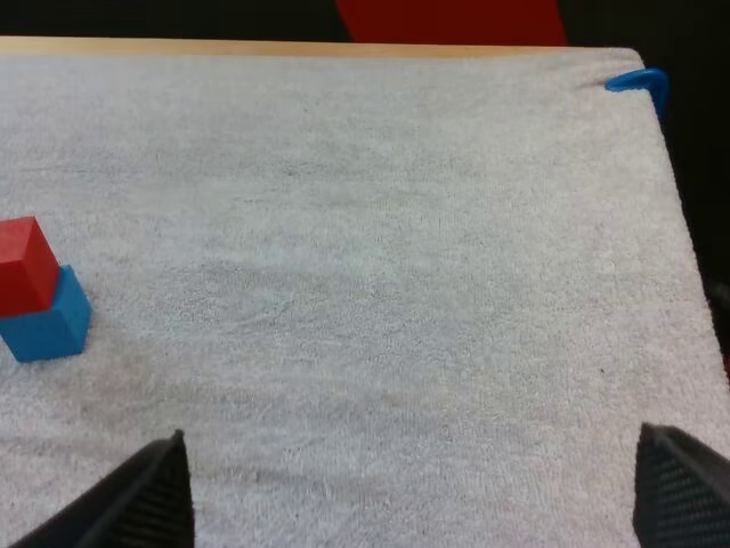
What distance separates the spot at <104, 319> from the spot at <185, 239>?
Options: 3.2 centimetres | 8.5 centimetres | 13.6 centimetres | 5.2 centimetres
Answer: 8.5 centimetres
From the camera's point of view, is the spot at <104, 319> more than 90 centimetres away?
Options: Yes | No
Answer: No
Quick one: how much further out is the spot at <499, 178> than the spot at <610, 435>?
Options: 5.1 centimetres | 9.1 centimetres | 16.4 centimetres
Answer: 16.4 centimetres
